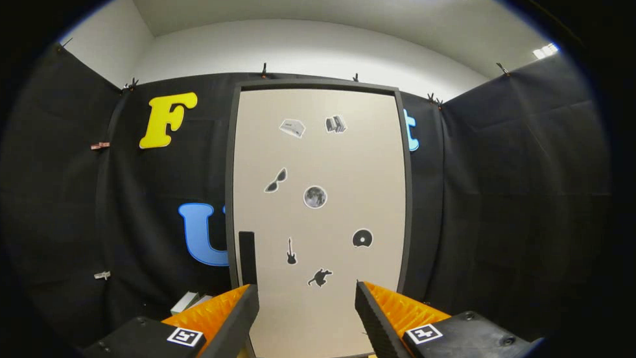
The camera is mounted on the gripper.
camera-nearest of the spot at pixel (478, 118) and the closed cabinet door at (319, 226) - The closed cabinet door at (319, 226)
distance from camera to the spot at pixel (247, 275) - 351 millimetres
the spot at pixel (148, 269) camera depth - 635 millimetres
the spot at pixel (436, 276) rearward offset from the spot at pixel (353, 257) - 658 millimetres
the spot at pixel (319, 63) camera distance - 1064 millimetres
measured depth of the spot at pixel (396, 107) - 437 millimetres
